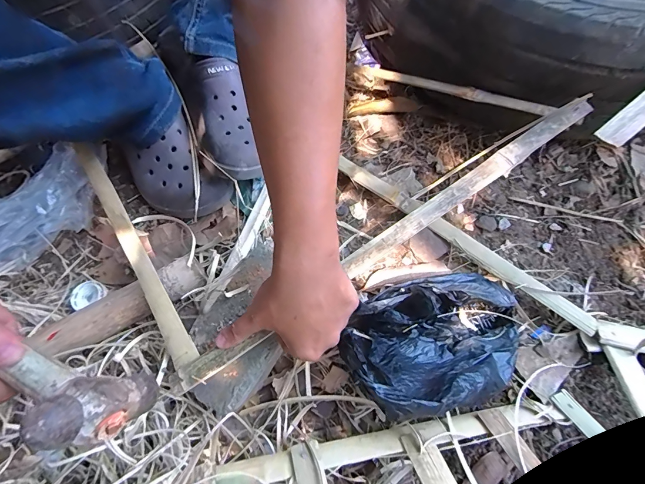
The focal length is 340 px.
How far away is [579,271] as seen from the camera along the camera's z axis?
44.8 cm

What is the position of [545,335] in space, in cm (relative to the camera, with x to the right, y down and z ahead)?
(27.2, 11.3, 41.6)

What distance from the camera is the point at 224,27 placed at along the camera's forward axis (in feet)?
1.43

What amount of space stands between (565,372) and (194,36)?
0.61 m

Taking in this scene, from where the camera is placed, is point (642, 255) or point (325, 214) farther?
point (642, 255)

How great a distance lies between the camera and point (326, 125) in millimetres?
243

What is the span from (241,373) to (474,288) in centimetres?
27.0

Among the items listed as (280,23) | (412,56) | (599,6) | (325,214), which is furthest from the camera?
(412,56)

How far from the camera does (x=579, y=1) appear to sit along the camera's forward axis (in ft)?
1.06

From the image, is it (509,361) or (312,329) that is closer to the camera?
(312,329)

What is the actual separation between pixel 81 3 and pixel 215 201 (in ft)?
1.04

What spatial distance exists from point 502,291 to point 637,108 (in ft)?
0.70

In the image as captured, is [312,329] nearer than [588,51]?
Yes

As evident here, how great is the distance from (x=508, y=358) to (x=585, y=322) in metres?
0.11

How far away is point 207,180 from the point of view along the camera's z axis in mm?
444

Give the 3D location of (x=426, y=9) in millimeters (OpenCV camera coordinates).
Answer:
(115, -258, 379)

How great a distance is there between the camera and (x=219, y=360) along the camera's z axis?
325 millimetres

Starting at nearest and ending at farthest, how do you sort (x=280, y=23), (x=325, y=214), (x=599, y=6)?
(x=280, y=23)
(x=325, y=214)
(x=599, y=6)

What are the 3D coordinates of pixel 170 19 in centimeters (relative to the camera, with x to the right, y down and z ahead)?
(-20.0, -29.1, 44.7)

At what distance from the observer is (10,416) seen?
1.185 feet

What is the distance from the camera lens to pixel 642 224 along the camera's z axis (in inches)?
18.37

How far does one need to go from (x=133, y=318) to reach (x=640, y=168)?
0.70 meters

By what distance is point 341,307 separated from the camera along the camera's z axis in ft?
1.01
